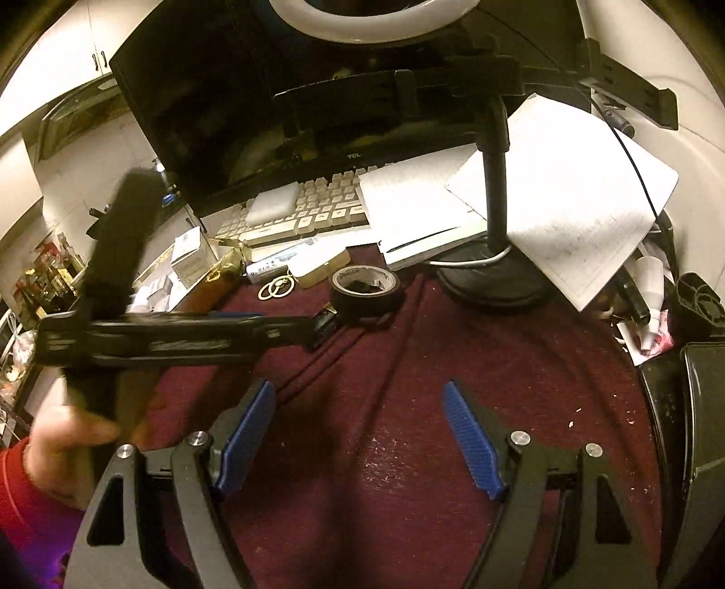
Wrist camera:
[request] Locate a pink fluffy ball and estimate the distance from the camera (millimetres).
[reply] Not in this picture.
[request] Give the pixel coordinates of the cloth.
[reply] (408, 384)
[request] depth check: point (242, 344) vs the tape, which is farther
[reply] tape
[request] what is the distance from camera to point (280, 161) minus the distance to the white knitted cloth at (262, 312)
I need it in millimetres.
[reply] Not in this picture.
